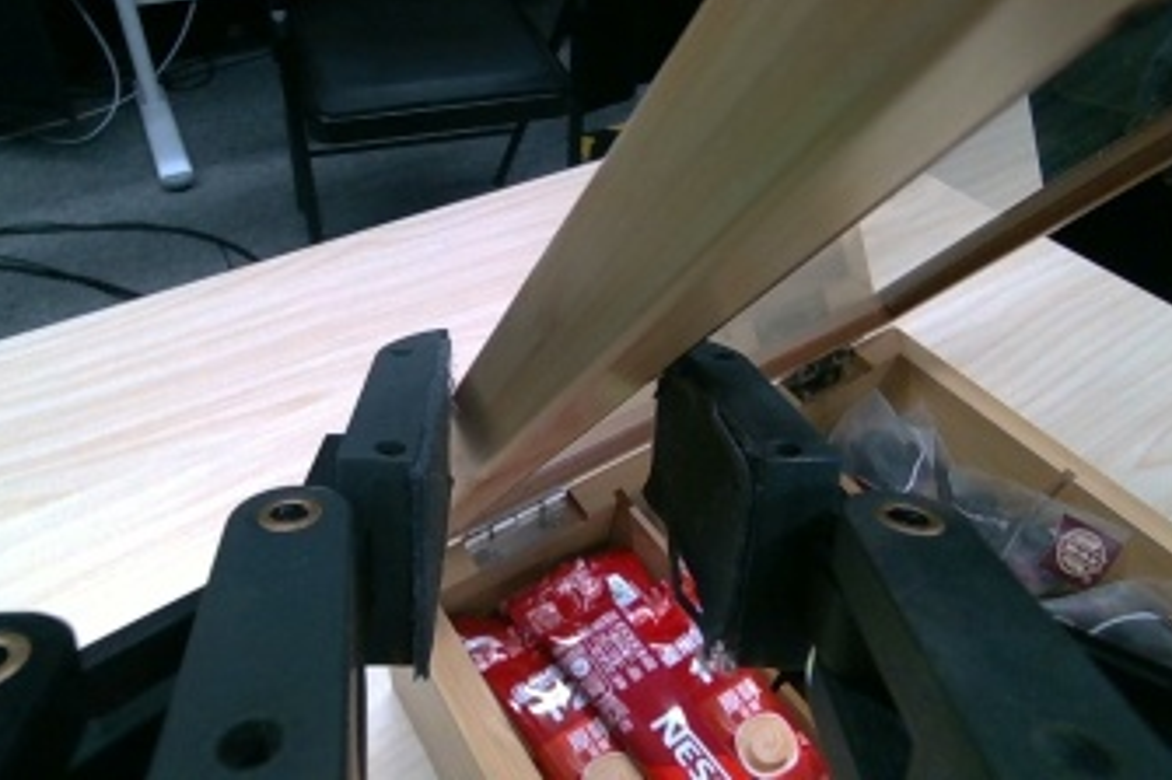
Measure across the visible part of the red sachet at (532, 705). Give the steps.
Physical size ≈ 1.7 cm
Endpoints: (512, 720), (567, 683)
Size in the image = √((567 - 512)² + (720 - 683)²) = 66 px
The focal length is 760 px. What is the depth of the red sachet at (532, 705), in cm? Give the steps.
Depth = focal length × physical size / size in the image = 760 × 1.7 / 66 = 19.6 cm
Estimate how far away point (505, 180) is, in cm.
171.0
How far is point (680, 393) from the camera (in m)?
0.09
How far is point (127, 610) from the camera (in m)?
0.29
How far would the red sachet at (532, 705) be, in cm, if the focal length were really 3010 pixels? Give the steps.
Depth = focal length × physical size / size in the image = 3010 × 1.7 / 66 = 77.5 cm
